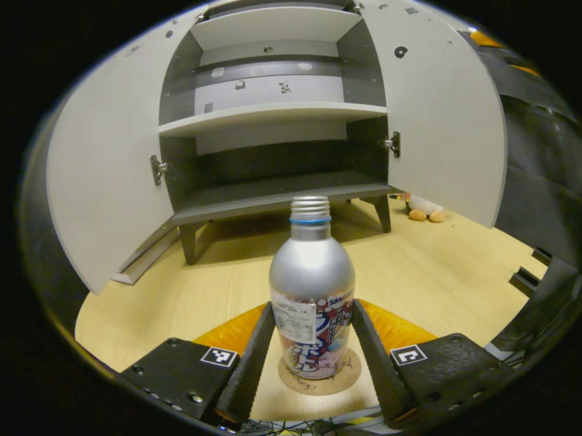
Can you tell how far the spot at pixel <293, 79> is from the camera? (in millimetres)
I'd estimate 467 mm.

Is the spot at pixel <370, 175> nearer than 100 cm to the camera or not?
Yes

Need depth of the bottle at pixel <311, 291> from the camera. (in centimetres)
I'd estimate 9.8 cm.

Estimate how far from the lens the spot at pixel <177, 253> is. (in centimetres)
I'd estimate 42.1 cm.

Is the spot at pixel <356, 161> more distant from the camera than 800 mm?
No

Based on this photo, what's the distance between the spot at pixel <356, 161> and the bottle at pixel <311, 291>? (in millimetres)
About 465 mm apart.

